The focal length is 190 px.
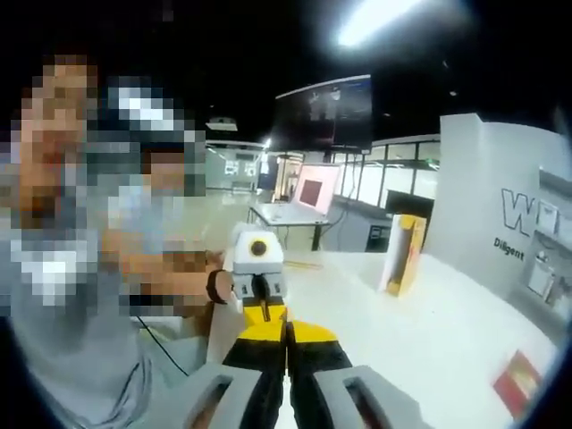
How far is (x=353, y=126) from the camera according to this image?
2.016 feet

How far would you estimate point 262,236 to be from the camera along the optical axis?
0.271 m

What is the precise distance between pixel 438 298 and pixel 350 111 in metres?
0.776

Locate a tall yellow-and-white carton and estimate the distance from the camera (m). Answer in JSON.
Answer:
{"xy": [400, 254], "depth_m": 0.493}

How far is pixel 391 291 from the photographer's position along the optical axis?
20.06 inches

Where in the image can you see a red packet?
(511, 385)

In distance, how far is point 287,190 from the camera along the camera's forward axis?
472.0cm

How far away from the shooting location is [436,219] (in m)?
2.282

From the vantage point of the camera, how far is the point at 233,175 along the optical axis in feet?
15.001

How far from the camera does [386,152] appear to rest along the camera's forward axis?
365.3cm

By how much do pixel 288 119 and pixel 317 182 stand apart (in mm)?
381

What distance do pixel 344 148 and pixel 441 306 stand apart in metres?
0.685

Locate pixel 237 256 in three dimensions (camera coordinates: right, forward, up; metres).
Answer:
(-0.076, 0.267, -0.037)

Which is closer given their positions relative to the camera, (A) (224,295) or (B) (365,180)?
(A) (224,295)

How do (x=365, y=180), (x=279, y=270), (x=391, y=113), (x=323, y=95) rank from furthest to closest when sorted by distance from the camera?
1. (x=365, y=180)
2. (x=391, y=113)
3. (x=323, y=95)
4. (x=279, y=270)

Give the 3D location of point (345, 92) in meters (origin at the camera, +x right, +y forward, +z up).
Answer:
(0.232, 0.592, 0.574)

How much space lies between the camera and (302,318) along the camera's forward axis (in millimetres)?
387

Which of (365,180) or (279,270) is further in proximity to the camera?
(365,180)

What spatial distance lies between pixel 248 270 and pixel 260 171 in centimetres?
472.1
